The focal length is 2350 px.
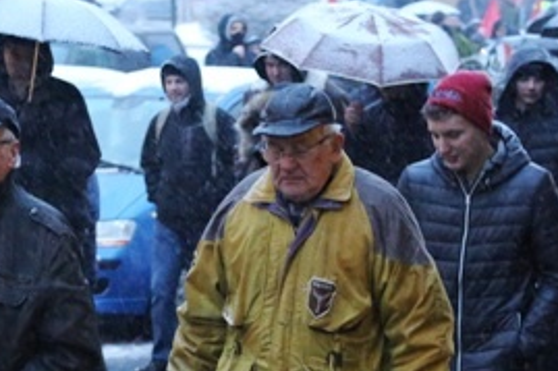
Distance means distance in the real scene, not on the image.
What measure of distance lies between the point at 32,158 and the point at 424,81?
1.96 m

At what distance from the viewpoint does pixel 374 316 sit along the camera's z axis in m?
6.26

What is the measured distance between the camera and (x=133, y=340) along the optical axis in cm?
1540

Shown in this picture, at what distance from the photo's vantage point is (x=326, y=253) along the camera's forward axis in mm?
6217

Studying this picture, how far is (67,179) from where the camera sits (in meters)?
10.9

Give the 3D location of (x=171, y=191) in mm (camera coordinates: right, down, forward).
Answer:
(-600, 34, 13092)

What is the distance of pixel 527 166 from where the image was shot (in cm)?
737

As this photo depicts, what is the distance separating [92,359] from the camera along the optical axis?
248 inches

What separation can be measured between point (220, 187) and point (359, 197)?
6.78 metres

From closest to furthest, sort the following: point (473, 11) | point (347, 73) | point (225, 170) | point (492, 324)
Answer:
point (492, 324)
point (347, 73)
point (225, 170)
point (473, 11)

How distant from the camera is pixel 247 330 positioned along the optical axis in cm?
631

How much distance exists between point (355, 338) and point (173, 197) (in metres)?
6.92

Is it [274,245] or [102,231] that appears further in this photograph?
[102,231]

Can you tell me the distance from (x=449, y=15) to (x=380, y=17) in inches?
885

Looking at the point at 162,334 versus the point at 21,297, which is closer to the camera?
the point at 21,297

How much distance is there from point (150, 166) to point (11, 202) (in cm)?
697

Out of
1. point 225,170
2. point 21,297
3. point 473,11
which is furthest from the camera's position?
point 473,11

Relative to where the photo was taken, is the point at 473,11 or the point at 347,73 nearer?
the point at 347,73

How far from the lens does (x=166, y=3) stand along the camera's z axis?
1785 inches

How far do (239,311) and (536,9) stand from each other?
35823 mm

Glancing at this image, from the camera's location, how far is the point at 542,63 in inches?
438

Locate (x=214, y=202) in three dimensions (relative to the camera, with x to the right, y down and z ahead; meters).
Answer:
(-0.35, 0.09, 13.01)

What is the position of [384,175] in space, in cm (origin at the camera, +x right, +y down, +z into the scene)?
(47, -5, 1041)
